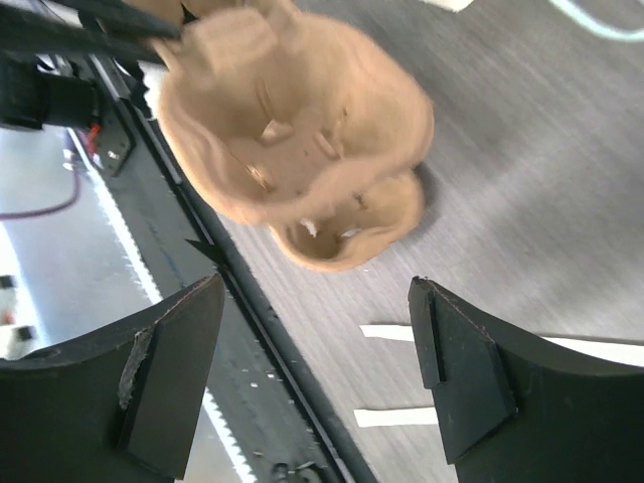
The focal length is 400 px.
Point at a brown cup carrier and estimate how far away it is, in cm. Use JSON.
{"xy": [296, 128], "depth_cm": 20.8}
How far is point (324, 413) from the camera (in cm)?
37.2
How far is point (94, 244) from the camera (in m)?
0.564
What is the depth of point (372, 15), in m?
0.293
